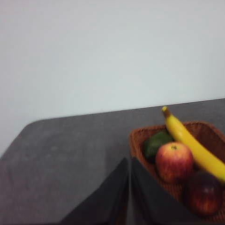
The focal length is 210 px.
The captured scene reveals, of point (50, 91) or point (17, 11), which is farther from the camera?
point (50, 91)

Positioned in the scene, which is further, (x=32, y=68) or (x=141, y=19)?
(x=32, y=68)

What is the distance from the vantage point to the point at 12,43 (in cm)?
68.0

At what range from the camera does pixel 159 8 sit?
2.142ft

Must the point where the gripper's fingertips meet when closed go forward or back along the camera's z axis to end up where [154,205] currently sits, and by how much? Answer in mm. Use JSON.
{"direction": "back", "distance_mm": 49}

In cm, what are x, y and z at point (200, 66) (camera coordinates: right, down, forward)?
(31.3, -16.4, 73.4)

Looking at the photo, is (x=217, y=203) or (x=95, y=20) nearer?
(x=217, y=203)

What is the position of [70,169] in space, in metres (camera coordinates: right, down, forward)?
(-0.095, 0.129, 0.494)

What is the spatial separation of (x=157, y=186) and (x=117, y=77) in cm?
66.8

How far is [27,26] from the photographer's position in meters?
0.661

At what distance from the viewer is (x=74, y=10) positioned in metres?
0.647

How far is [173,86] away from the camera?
29.97 inches

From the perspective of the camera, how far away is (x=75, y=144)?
0.591 metres

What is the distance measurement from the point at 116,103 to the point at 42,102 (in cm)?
25.5

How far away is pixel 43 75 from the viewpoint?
28.54 inches

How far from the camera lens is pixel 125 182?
0.098 m

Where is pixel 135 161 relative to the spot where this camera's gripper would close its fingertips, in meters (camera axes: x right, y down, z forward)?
(0.001, -0.004, -0.009)

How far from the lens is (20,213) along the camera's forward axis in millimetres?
391

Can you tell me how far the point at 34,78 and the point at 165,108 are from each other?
0.472 metres

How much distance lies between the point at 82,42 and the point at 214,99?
52.2 centimetres

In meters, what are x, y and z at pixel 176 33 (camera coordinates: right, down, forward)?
(0.211, -0.261, 0.685)

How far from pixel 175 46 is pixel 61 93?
1.377 feet

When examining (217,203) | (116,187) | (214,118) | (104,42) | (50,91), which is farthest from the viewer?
(50,91)

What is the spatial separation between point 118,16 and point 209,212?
58.1cm

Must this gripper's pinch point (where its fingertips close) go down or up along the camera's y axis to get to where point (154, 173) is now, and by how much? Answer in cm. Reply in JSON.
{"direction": "down", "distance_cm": 9.3}

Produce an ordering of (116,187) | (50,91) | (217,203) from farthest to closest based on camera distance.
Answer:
(50,91) > (217,203) > (116,187)

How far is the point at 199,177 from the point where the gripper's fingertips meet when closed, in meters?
0.234
